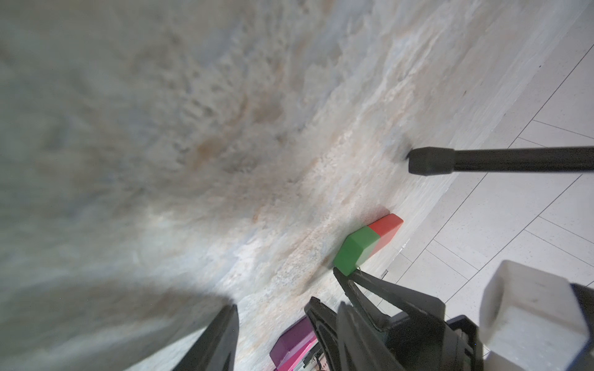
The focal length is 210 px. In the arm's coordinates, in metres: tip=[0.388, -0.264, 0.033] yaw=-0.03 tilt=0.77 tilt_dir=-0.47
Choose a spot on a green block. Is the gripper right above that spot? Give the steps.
Green block: pixel (357, 246)
Spot straight below the gripper: (265, 280)
Gap right in the image ≈ 0.072 m
Gap up in the image ≈ -0.031 m (measured in the arm's xy plane; from this camera angle, the point appears above the landing spot)
Image right, in the arm's axes = (cos(yaw), sin(yaw)) = (cos(-0.03), sin(-0.03)) = (1.000, -0.030)
Image up, in the arm's axes = (-sin(yaw), cos(yaw)) = (0.030, 1.000)
Move = gap right * image right + gap up * image up = 0.072 * (1.000, -0.030) + (-0.031) * (0.030, 1.000) = (0.071, -0.033) m
Target = tip + move = (0.388, -0.264) + (0.071, -0.033) = (0.459, -0.297) m
Distance to move = sqrt(0.071^2 + (-0.033)^2) = 0.078 m
Lined up (within 0.02 m)? 0.078 >= 0.02, so no
